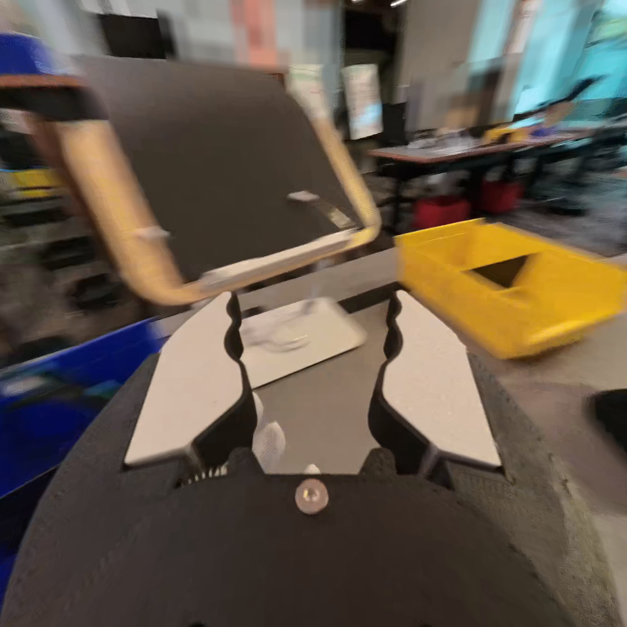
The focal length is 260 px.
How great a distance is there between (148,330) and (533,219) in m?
3.70

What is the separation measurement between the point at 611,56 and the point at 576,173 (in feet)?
7.81

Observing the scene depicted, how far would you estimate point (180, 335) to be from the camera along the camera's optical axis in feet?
0.31

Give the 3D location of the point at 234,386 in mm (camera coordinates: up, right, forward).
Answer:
(-21, -23, 75)

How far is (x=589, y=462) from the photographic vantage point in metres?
0.28

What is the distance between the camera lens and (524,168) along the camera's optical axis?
367.7 cm

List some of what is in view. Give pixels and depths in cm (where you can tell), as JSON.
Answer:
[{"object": "yellow bin", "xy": [502, 288]}, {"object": "blue bin", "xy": [68, 390], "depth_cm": 27.1}, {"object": "grey table", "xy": [315, 417], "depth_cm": 34.3}]

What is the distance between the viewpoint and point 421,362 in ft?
0.27

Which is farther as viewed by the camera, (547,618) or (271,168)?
(271,168)

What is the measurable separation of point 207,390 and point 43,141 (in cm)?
192.3

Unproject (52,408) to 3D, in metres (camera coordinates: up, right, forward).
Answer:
(-0.115, -0.317, 0.319)

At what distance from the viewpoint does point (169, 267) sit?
0.948 feet

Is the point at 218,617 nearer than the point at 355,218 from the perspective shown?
Yes

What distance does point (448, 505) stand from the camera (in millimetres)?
48

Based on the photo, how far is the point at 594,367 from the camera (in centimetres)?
38.1

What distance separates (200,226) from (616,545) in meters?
0.51

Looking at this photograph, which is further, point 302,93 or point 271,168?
point 302,93

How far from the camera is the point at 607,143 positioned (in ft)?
11.99
